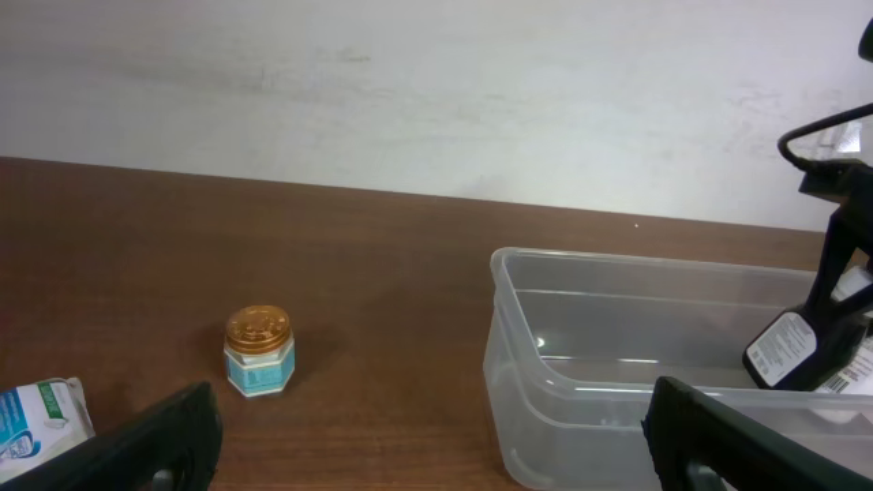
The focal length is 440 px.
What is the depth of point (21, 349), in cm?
30.2
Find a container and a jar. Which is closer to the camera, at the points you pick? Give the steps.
Container: at (610, 321), depth ≈ 34.9 cm
Jar: at (259, 338), depth ≈ 27.6 cm
Comparison: 27.6 < 34.9
Closer: jar
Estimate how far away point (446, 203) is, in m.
0.622
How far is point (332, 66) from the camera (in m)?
0.543
